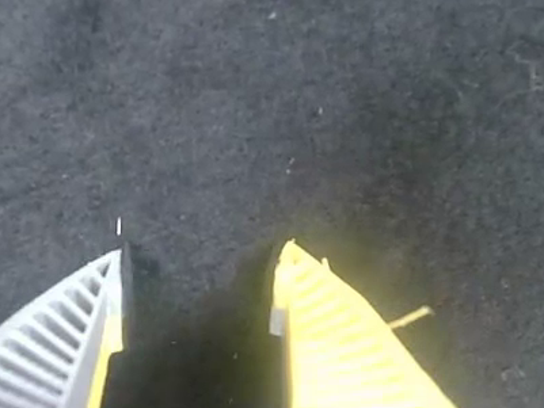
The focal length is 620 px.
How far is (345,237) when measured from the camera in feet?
0.43

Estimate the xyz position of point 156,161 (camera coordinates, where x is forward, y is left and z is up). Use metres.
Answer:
(0.118, 0.022, 0.008)

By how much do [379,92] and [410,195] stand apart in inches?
0.90

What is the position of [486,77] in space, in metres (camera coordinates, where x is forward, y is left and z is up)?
(0.129, -0.042, 0.025)

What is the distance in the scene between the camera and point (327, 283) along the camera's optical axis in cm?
11.2

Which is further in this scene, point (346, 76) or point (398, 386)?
point (346, 76)

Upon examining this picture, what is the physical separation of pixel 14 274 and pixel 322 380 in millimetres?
65

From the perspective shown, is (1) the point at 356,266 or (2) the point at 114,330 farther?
(1) the point at 356,266

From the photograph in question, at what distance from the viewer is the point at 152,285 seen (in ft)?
0.41

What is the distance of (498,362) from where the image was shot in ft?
0.49

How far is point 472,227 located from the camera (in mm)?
138

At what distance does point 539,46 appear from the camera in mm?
130

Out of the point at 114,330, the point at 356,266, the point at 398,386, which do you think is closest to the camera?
the point at 398,386

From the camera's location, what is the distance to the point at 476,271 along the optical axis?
5.56 inches

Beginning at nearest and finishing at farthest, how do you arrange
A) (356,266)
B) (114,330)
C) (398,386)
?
(398,386) → (114,330) → (356,266)

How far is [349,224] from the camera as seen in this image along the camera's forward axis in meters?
0.13

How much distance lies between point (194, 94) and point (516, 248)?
78mm

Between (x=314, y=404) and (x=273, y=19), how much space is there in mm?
69

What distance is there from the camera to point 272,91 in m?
0.12

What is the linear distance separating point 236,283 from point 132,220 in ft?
0.09

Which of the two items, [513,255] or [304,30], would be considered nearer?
[304,30]

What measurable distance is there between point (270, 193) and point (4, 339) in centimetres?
5.7

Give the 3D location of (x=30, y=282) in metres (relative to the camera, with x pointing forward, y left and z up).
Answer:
(0.118, 0.048, -0.016)
